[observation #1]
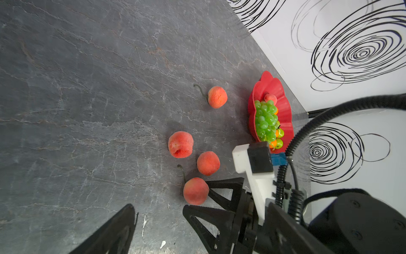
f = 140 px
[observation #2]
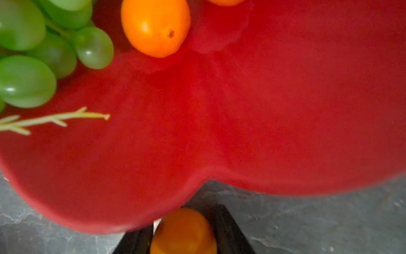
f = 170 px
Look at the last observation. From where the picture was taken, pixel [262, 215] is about ten centimetres away.
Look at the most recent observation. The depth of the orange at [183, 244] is eight centimetres.
